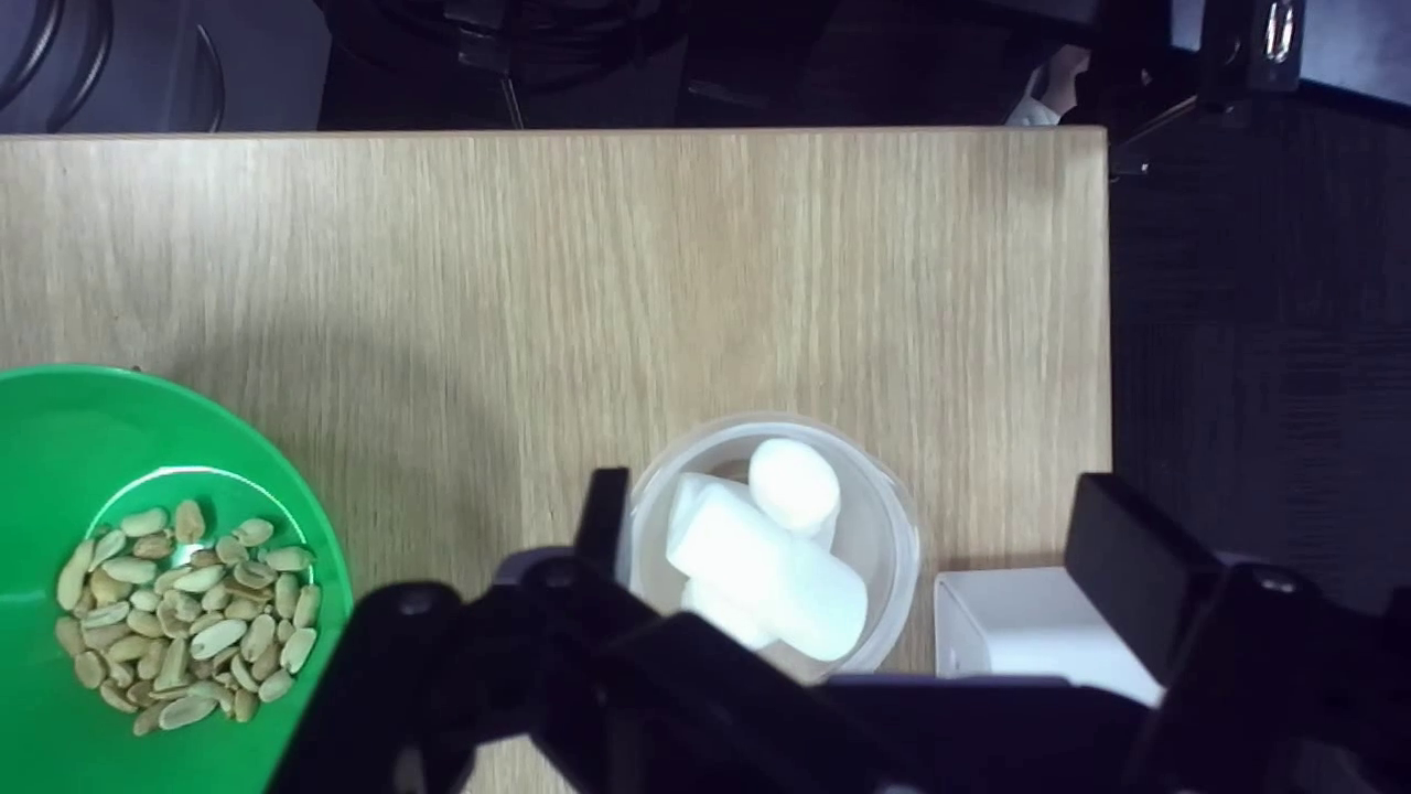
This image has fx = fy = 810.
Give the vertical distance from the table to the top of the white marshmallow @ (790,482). Around 0.061 meters
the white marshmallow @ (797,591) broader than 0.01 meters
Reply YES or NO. YES
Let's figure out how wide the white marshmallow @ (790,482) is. Around 0.032 meters
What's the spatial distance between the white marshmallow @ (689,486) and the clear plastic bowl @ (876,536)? Around 0.061 meters
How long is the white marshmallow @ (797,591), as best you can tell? Around 0.066 meters
